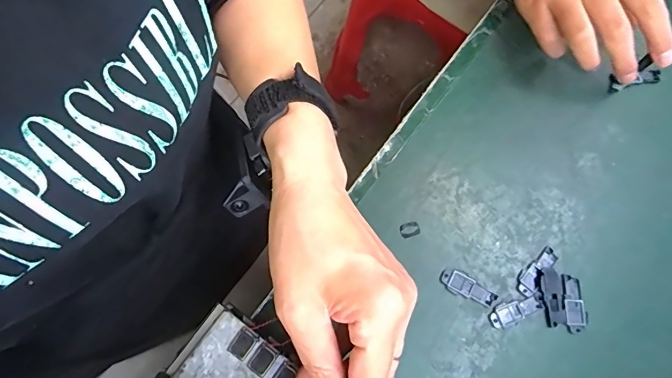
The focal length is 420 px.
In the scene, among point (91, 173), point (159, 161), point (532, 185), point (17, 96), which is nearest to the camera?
point (17, 96)

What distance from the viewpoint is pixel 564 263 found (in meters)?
0.31

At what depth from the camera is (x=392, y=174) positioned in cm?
32.5

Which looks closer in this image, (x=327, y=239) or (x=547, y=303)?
(x=327, y=239)

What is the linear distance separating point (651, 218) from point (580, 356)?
122mm

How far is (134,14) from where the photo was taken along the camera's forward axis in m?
0.20

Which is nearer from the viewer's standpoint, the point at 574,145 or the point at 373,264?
the point at 373,264

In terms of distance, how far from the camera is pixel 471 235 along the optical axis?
1.027 ft

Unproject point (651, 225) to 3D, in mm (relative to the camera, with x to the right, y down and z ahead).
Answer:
(240, 28, 320)

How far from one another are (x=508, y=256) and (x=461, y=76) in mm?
151

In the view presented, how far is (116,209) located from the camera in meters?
0.23

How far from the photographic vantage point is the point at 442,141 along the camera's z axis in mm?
334

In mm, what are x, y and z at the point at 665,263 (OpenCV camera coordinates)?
(243, 55, 311)

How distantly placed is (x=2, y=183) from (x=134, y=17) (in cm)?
9.4

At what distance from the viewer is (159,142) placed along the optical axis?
0.759 ft

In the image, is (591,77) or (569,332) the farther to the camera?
(591,77)

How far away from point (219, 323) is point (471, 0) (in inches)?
22.83

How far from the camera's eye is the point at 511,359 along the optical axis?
29.2cm

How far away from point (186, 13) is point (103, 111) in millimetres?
74

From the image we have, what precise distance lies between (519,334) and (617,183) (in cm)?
14.3

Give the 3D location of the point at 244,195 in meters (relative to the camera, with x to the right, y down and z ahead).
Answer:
(-0.060, 0.004, 0.277)

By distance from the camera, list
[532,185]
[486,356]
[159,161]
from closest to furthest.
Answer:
[159,161] < [486,356] < [532,185]

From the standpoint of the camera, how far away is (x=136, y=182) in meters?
0.23
